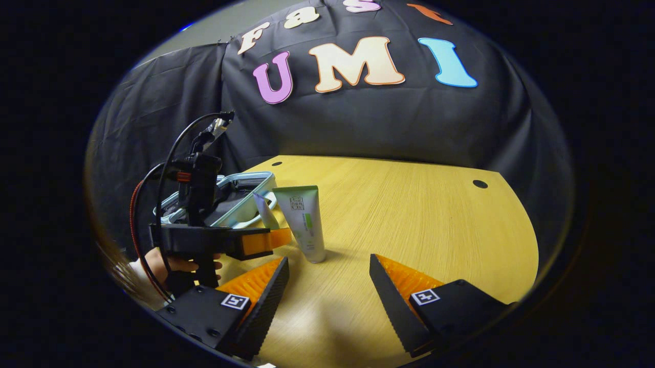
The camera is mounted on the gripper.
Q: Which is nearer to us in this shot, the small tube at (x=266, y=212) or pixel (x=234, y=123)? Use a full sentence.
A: From the camera's viewpoint, the closer of the small tube at (x=266, y=212) and pixel (x=234, y=123) is the small tube at (x=266, y=212).
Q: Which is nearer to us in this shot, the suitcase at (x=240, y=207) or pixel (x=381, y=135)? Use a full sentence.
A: From the camera's viewpoint, the closer of the suitcase at (x=240, y=207) and pixel (x=381, y=135) is the suitcase at (x=240, y=207).
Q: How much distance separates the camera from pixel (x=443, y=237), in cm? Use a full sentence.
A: The distance between the lens and pixel (x=443, y=237) is 24.1 cm.
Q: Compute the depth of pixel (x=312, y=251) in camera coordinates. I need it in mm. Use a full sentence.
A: Pixel (x=312, y=251) has a depth from the camera of 239 mm.
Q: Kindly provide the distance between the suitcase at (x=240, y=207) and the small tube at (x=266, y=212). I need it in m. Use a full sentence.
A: The 3D distance between the suitcase at (x=240, y=207) and the small tube at (x=266, y=212) comes to 0.119 m.
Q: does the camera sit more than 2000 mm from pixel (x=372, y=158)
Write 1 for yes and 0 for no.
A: 0
